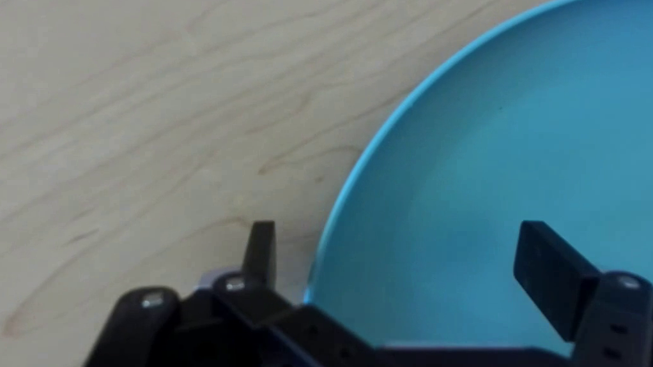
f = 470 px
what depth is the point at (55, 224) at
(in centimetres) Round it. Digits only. 15
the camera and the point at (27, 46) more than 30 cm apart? no
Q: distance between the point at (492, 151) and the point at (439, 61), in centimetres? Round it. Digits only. 4
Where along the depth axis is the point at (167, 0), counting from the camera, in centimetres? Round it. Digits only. 15
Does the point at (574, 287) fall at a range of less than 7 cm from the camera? no
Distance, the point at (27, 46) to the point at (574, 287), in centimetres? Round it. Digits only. 18
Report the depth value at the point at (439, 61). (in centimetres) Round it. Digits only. 17
